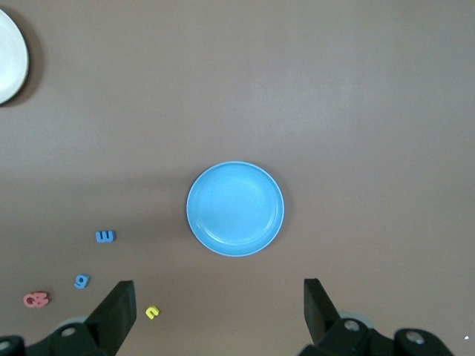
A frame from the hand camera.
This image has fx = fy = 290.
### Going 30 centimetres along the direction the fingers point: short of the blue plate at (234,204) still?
yes

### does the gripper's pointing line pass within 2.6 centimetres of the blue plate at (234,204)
no

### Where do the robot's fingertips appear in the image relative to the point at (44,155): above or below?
below

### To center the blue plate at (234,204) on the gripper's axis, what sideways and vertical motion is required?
right 0.6 centimetres, down 4.3 centimetres

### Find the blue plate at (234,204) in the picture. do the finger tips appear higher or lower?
lower

